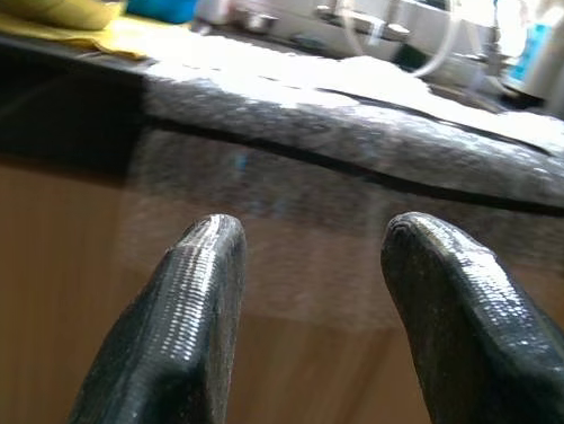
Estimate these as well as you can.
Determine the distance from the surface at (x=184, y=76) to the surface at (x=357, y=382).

43.7cm

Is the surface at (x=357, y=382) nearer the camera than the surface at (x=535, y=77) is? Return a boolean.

true

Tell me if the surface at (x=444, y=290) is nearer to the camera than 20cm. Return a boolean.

true

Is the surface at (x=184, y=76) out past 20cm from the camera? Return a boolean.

true

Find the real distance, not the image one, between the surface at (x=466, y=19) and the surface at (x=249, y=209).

74.8cm

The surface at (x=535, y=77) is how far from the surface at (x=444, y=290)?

91.7cm

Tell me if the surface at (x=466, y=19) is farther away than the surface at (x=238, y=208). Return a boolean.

true

